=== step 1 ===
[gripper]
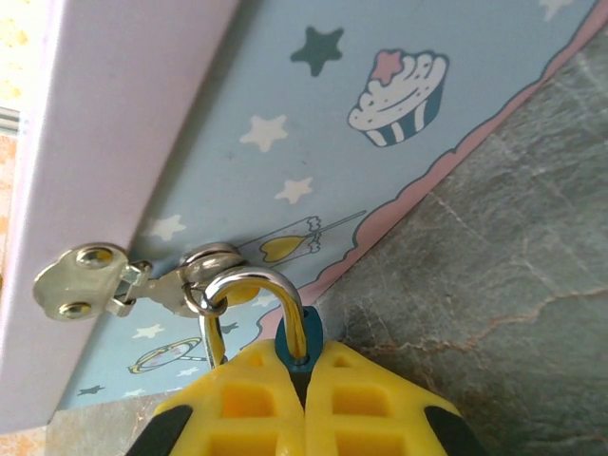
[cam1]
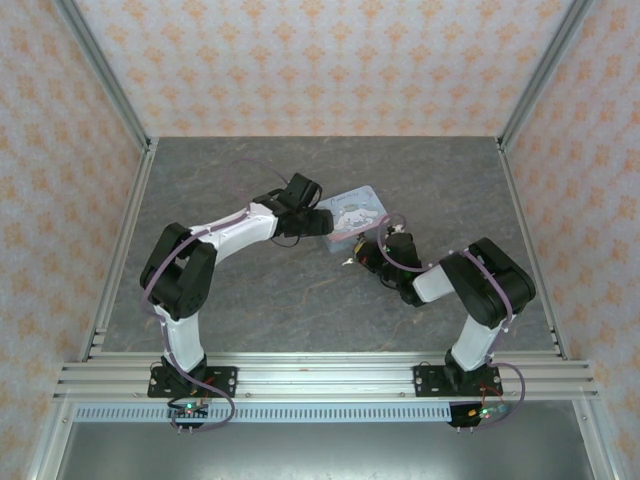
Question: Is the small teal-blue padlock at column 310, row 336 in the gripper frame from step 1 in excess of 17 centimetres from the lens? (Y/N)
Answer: N

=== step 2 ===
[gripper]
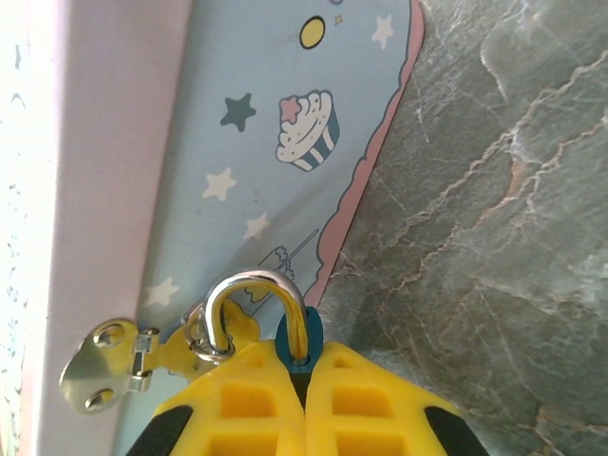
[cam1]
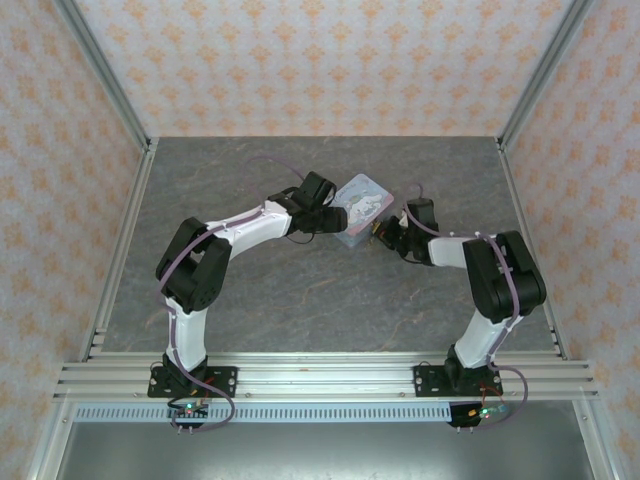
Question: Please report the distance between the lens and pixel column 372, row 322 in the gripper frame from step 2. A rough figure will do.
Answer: Relative to the camera, pixel column 372, row 322 in the gripper frame from step 2 sits at a depth of 10 centimetres.

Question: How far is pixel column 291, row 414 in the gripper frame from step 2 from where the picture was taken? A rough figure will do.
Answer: The camera sees pixel column 291, row 414 in the gripper frame from step 2 at a depth of 6 centimetres.

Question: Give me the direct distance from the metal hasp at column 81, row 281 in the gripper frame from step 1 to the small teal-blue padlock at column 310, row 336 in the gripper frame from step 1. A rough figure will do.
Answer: The direct distance between the metal hasp at column 81, row 281 in the gripper frame from step 1 and the small teal-blue padlock at column 310, row 336 in the gripper frame from step 1 works out to 5 centimetres.

